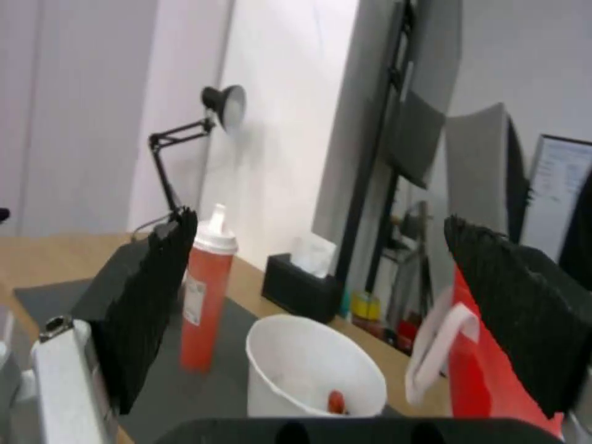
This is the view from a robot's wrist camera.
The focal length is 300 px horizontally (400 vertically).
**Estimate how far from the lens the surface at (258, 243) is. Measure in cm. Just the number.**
110.9

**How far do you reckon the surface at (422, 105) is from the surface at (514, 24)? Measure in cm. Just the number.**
221.0

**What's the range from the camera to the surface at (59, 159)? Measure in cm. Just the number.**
113.8

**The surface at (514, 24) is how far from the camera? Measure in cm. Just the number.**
246.7

